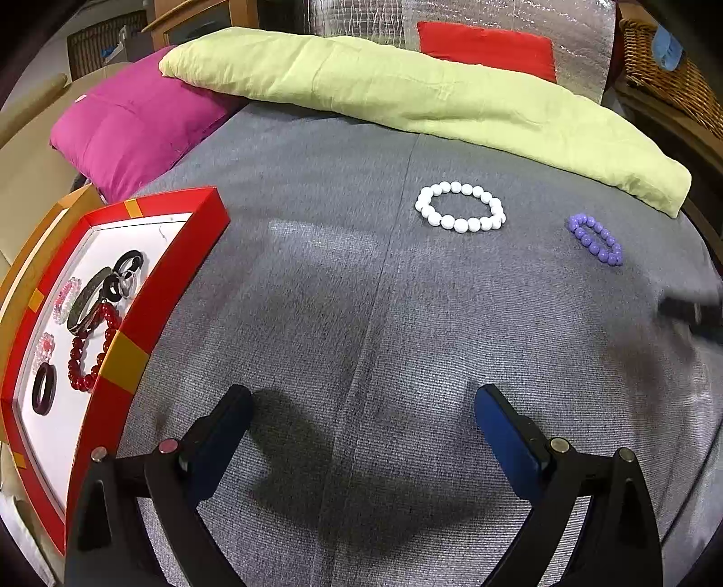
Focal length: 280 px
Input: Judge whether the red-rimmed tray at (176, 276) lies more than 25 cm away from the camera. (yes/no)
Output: No
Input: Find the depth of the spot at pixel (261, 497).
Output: Roughly 8.7 cm
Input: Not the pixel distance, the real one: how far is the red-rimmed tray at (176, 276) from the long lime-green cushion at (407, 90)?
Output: Roughly 30.0 cm
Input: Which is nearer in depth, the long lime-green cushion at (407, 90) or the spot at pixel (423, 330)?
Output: The spot at pixel (423, 330)
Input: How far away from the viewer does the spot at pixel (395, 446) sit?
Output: Roughly 9.9 cm
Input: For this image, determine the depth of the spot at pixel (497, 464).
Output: Roughly 9.0 cm
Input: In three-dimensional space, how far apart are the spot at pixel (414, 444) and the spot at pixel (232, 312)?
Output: Roughly 11.2 cm
